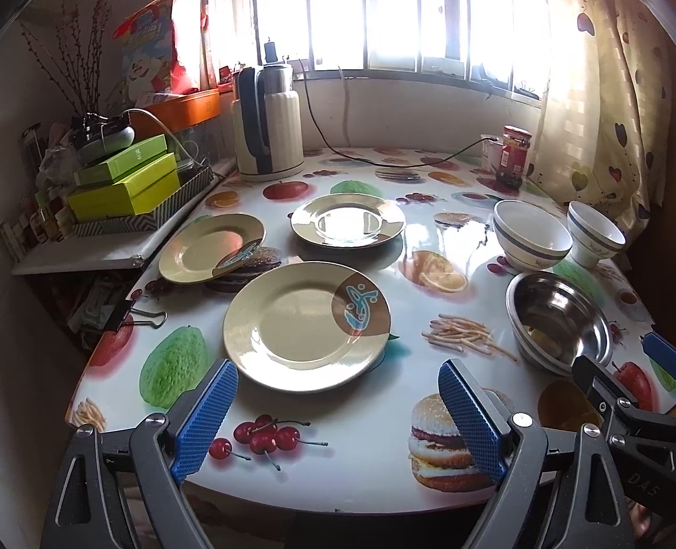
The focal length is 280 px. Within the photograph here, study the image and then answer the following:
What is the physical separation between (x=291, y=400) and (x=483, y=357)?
167mm

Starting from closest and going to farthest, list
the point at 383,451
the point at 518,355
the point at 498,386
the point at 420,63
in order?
the point at 383,451, the point at 498,386, the point at 518,355, the point at 420,63

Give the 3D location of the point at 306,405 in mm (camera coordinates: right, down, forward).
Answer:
(-23, 98, 191)

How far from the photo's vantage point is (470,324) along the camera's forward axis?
0.243m

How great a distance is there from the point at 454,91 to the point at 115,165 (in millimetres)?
808

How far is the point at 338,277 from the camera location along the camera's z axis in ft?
0.932

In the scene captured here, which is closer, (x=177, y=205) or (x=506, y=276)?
(x=506, y=276)

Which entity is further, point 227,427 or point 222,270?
point 222,270

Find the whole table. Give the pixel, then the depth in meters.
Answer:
(365,463), 0.155 meters

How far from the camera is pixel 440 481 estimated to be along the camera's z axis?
0.139 meters

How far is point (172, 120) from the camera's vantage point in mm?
476

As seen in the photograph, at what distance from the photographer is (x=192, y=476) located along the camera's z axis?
0.462ft

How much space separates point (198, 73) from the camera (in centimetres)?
53.9

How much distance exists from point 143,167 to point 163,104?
0.185 metres

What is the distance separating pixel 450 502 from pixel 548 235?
12.80 inches

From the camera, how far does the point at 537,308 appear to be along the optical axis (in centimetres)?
23.6

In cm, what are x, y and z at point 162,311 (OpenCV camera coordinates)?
(-19.8, 4.0, 26.8)

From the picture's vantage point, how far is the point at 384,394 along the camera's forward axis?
0.642 ft

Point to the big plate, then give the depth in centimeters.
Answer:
(347, 219), 37.6 centimeters
